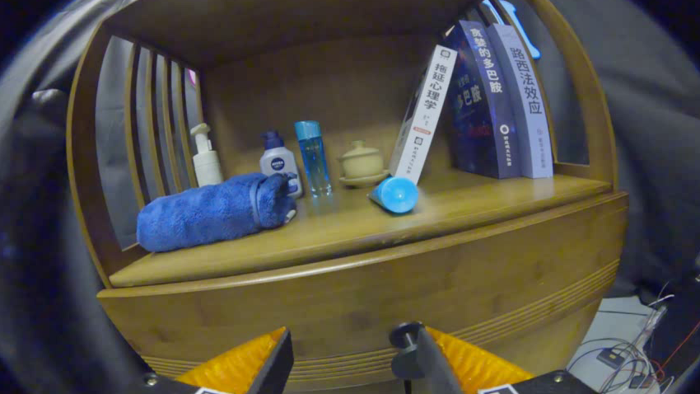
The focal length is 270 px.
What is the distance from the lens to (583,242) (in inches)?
6.90

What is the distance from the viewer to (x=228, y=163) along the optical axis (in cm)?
50.6

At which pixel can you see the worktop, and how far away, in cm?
(484, 207), 19.8 cm

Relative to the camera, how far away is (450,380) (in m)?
0.074

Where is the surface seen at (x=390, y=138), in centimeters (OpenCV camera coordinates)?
(8.0, -13.4, 52.3)

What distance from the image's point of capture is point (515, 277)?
0.172m

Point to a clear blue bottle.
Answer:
(313, 157)

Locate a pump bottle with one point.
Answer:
(206,157)

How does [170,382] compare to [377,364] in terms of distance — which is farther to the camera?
[377,364]

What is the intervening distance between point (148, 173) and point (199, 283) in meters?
0.222

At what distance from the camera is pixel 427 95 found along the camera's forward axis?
343mm

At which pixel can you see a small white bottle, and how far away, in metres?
(279,161), 0.447 metres

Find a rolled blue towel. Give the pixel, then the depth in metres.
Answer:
(212,211), 0.231 metres

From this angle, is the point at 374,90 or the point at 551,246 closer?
the point at 551,246

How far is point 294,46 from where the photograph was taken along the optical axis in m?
0.483

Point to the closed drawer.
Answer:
(361,306)

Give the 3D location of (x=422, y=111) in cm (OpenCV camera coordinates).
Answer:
(9.8, -13.8, 34.8)

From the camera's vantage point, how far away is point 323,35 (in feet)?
1.513

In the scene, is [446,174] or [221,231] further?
[446,174]

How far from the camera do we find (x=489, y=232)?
6.72 inches

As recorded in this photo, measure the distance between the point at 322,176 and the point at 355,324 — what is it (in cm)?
31.3

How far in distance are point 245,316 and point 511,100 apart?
1.279 feet

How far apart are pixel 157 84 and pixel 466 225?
47.3cm
